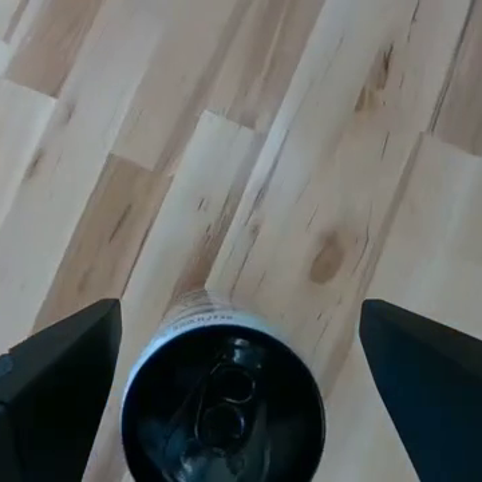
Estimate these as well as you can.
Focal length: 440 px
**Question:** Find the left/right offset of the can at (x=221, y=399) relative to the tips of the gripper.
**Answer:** It's 0.7 centimeters to the left.

